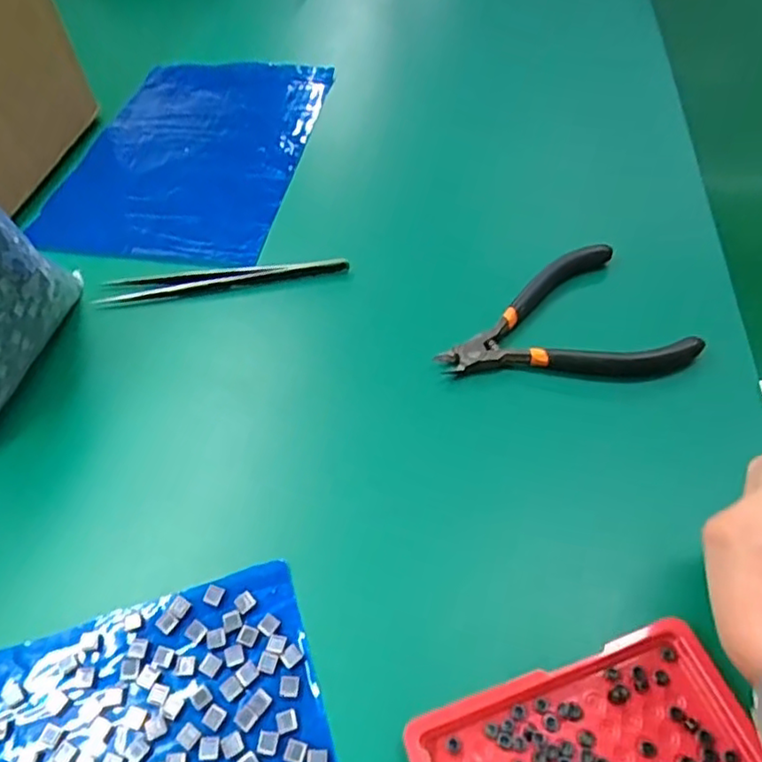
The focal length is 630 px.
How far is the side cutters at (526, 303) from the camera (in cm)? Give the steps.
Edge pixels: (439, 354), (694, 359)
Real span across the view ≈ 12.0 cm
Span in pixels = √((694 - 439)² + (359 - 354)²) = 255 px
Depth = focal length × real span / span in pixels = 630 × 12.0 / 255 = 29.6 cm
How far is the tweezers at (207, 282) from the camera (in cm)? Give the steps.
Edge pixels: (98, 300), (349, 267)
Real span across the view ≈ 13.5 cm
Span in pixels = √((349 - 98)² + (300 - 267)²) = 253 px
Depth = focal length × real span / span in pixels = 630 × 13.5 / 253 = 33.6 cm
